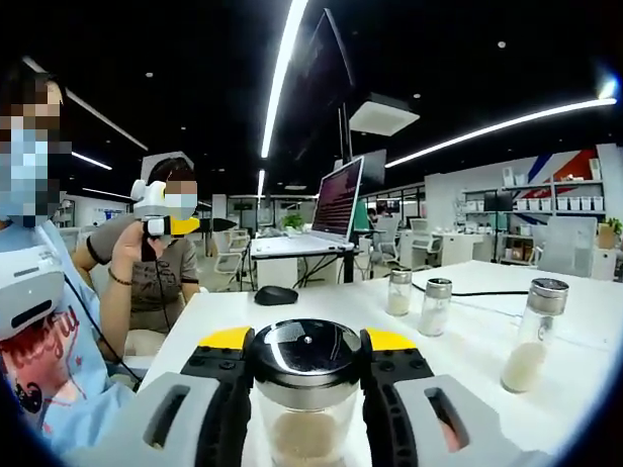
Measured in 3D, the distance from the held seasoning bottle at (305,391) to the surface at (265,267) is 1.945 metres.
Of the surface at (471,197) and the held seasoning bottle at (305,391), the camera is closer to the held seasoning bottle at (305,391).
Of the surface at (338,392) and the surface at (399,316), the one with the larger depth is the surface at (399,316).
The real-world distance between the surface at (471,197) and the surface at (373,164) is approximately 3.768 metres.
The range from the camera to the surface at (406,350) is 0.074 metres.
